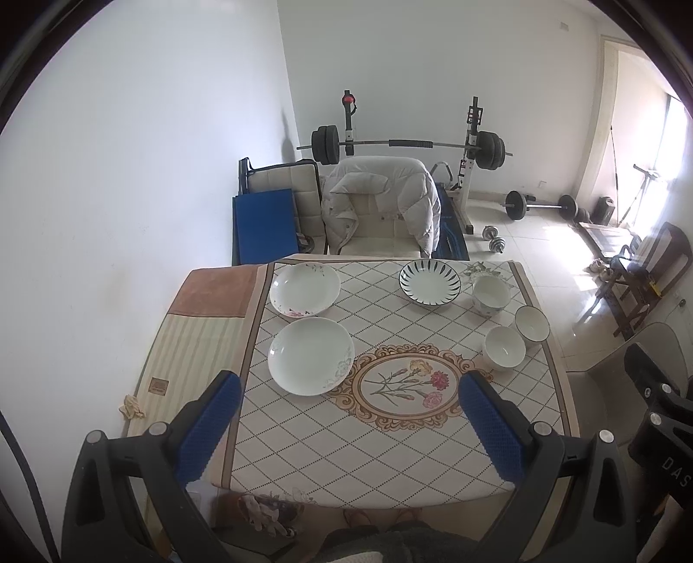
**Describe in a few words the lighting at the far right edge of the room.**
Bright, overexposed daylight

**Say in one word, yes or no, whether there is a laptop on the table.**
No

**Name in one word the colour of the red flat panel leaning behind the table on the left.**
Blue

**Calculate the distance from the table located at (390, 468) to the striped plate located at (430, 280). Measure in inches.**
20.7 inches

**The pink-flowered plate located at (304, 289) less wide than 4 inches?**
nope

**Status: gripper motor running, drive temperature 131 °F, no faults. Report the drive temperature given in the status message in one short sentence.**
The drive temperature is 131 °F.

